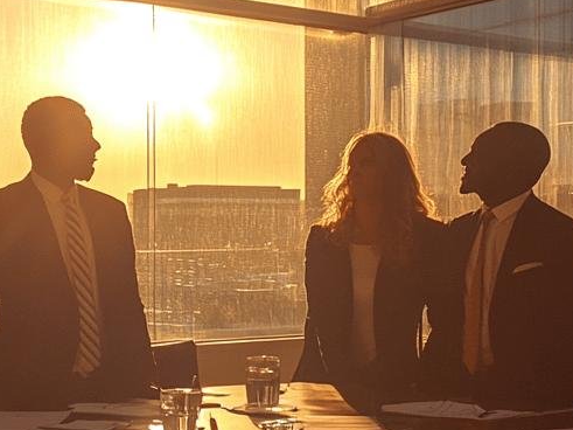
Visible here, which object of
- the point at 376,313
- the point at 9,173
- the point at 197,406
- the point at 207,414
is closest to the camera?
the point at 197,406

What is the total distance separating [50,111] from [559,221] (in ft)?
5.46

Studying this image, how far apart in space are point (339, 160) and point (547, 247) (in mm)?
3464

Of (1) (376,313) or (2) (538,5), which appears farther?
(2) (538,5)

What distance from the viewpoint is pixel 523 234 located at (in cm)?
376

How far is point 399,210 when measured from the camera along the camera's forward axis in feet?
12.7

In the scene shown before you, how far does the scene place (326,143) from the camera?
23.3 ft

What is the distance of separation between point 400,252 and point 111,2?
3000 mm

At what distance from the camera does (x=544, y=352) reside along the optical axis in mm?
3531

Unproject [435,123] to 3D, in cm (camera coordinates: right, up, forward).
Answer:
(87, 54, 690)

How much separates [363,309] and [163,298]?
8.95ft

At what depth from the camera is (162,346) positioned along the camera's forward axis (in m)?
3.93

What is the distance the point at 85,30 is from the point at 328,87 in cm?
168

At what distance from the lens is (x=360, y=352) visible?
3735 millimetres

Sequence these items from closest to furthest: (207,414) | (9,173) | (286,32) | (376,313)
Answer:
(207,414), (376,313), (9,173), (286,32)

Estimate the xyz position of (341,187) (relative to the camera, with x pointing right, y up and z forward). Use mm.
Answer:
(186, 93, 4001)

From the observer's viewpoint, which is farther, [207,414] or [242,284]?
[242,284]

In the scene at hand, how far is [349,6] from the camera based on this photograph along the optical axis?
721 cm

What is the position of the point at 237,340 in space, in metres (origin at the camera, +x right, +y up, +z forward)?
(-0.28, -0.70, 6.58)

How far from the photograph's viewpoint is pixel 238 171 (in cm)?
670

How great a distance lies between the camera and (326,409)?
2.88 m

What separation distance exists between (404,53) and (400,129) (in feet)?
1.49
